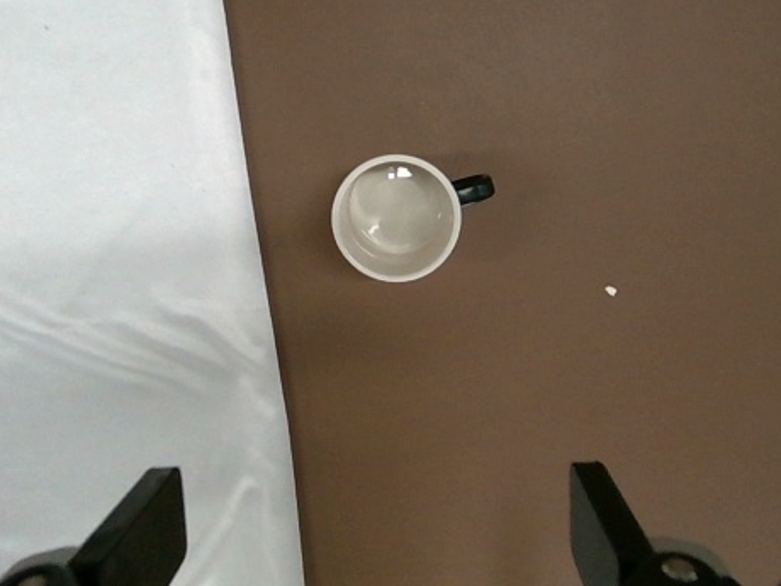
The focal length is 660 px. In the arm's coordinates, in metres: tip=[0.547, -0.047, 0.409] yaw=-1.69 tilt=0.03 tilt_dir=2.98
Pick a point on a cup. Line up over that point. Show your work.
Cup: at (396, 214)
Spot straight below the gripper: (405, 238)
Gap right in the picture ≈ -0.007 m
Gap up in the picture ≈ 0.020 m
Picture right, in the arm's axes = (cos(yaw), sin(yaw)) = (cos(-1.69), sin(-1.69)) = (-0.119, -0.993)
Picture up, in the arm's axes = (-sin(yaw), cos(yaw)) = (0.993, -0.119)
Move = gap right × picture right + gap up × picture up = -0.007 × (-0.119, -0.993) + 0.020 × (0.993, -0.119) = (0.021, 0.005) m
Goal = tip + move = (0.547, -0.047) + (0.021, 0.005) = (0.568, -0.042) m
Distance to move = √(0.021² + 0.005²) = 0.022 m
Already lined up (within 0.02 m)? 0.022 ≥ 0.02, so no
